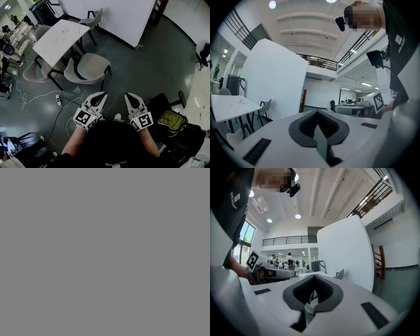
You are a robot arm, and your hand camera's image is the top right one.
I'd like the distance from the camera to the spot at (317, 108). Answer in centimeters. Relative to the camera, the spot at (317, 108) sits at a depth of 387.9 centimeters.
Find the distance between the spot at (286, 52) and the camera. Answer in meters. The spot at (286, 52) sits 1.395 meters from the camera.
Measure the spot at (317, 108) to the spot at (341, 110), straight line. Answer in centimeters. Going straight from the spot at (317, 108) to the spot at (341, 110) covers 418.2 centimeters.
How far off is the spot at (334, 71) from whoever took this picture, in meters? The range from the camera to the spot at (334, 71) is 3.010 meters.
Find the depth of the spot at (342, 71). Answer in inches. Seen from the camera, the spot at (342, 71) lies at a depth of 94.4 inches.
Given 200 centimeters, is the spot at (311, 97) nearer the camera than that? Nope.
